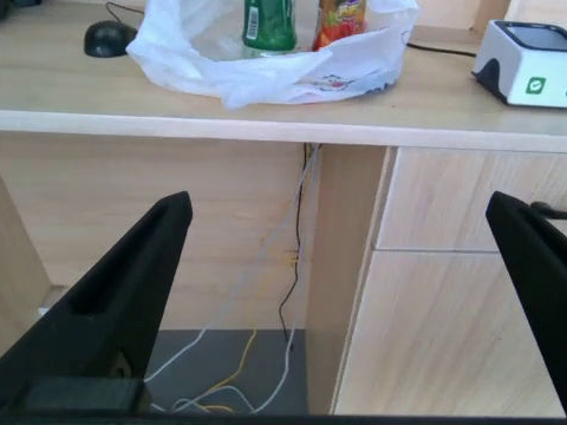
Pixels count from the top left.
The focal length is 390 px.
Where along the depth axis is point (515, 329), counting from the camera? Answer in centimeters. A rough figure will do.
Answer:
56 cm
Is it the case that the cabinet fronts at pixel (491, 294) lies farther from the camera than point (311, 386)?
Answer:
No
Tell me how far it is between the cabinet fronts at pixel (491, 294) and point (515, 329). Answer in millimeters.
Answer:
110 mm
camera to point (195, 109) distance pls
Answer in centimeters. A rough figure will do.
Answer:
36 cm
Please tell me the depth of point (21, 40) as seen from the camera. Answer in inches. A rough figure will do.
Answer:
21 in
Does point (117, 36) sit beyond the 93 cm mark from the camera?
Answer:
No
